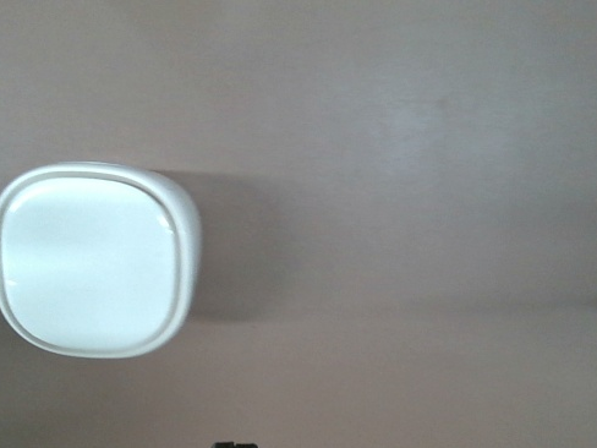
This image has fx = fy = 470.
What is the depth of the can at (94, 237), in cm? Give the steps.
Physical size ≈ 13.5 cm
Opposite edges: (94, 163), (94, 358)
Size in the image = 358 - 163 = 195 px
Depth = focal length * physical size / size in the image = 470 * 13.5 / 195 = 32.5 cm
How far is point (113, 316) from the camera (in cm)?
32.4
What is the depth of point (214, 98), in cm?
40.9
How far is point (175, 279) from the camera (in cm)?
31.7
